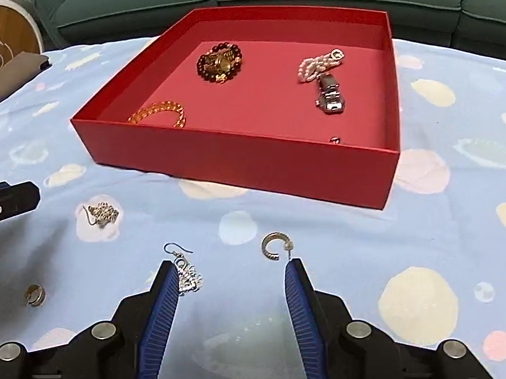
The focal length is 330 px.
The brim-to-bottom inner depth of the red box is 48mm.
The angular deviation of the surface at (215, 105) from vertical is 89 degrees.
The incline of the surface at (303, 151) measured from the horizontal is 88 degrees.
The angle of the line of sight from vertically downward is 41 degrees.
